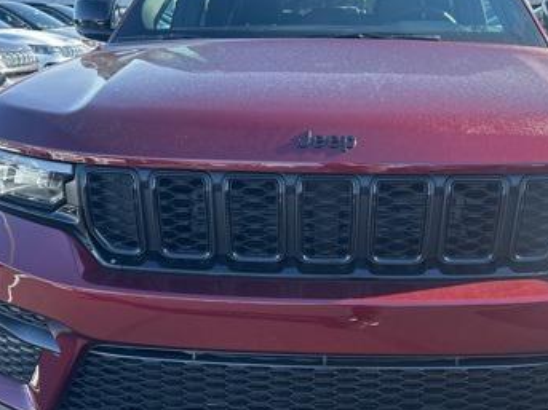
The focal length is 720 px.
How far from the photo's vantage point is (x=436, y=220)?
5.62ft

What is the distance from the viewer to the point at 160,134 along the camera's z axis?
5.83 feet

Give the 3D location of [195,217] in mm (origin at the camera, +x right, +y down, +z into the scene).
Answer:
(-189, 31, 1770)

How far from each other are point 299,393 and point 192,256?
0.42m

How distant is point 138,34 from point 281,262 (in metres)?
1.79

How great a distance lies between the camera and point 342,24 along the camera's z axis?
9.96ft

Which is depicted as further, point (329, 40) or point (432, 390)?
point (329, 40)

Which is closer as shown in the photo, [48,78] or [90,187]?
[90,187]

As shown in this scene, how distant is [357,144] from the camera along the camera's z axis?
170cm

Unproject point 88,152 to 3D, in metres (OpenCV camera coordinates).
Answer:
(-0.45, -0.13, 1.79)

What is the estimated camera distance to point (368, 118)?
1.77 metres

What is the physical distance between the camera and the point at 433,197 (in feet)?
5.59

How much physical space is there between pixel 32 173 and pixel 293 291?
29.4 inches

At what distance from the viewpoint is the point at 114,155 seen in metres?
1.77

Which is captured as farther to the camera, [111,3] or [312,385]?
[111,3]

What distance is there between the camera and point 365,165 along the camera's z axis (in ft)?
5.50

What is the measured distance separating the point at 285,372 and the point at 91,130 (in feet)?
2.52

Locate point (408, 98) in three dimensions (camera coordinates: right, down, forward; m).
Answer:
(0.36, -0.28, 1.91)

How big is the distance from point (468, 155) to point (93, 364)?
105 cm

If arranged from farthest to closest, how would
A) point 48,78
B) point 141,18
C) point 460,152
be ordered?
point 141,18 > point 48,78 > point 460,152

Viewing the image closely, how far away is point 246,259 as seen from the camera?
1.77 meters

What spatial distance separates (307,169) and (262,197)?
13cm

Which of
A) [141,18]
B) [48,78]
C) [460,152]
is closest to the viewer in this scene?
[460,152]
